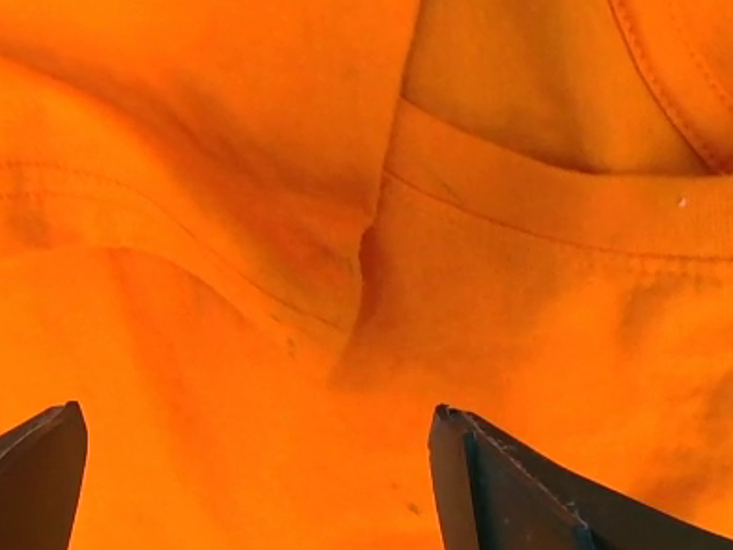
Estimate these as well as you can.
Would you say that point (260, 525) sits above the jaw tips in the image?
No.
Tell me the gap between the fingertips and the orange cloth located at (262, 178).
2.4 inches.
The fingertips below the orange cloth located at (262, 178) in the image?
Yes.
